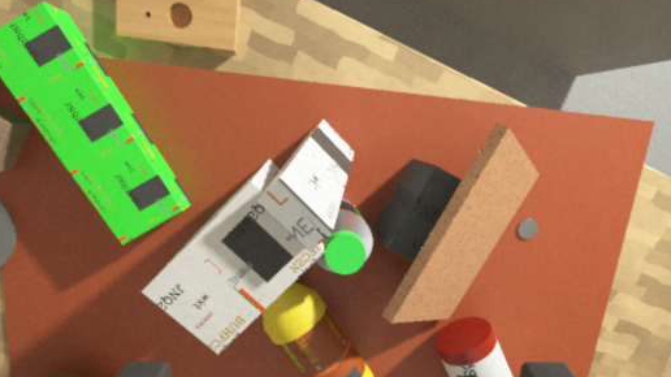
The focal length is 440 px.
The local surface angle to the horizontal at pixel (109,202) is 0°.
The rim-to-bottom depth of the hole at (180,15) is 1.0 cm.
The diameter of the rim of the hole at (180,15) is 2.0 cm.
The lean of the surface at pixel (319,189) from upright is 15°.
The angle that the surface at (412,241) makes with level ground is 0°.
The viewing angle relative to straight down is 9°.
